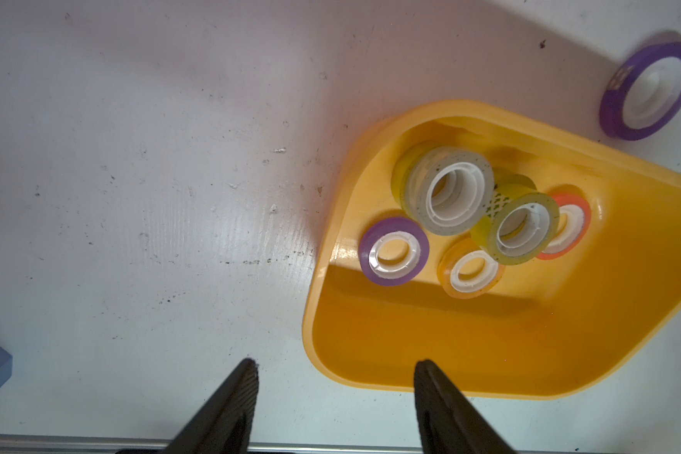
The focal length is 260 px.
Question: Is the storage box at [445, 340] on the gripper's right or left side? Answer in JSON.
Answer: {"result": "right"}

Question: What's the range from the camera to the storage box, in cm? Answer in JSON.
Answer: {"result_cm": 21.7}

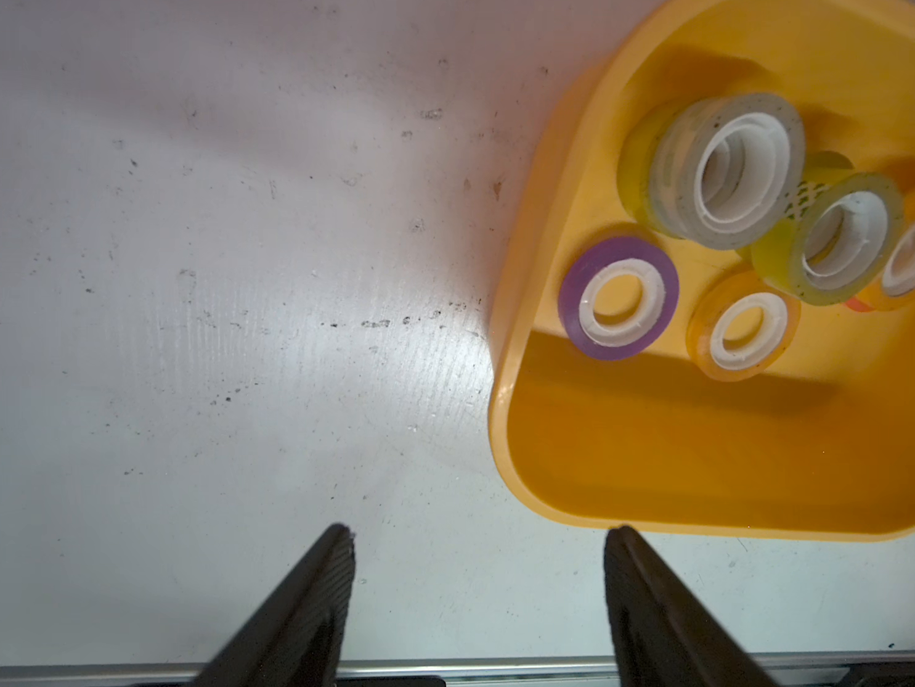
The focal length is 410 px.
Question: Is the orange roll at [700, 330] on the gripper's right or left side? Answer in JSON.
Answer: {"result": "right"}

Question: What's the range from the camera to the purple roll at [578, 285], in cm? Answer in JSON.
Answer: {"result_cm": 17.7}

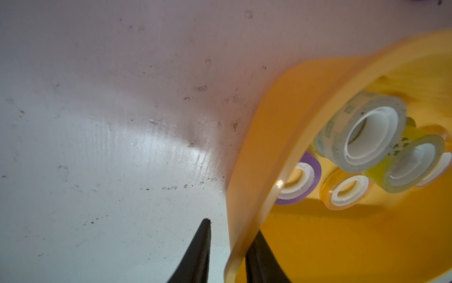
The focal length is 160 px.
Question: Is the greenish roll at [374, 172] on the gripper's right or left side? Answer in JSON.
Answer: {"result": "right"}

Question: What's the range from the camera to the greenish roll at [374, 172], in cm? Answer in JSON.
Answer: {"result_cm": 12.0}

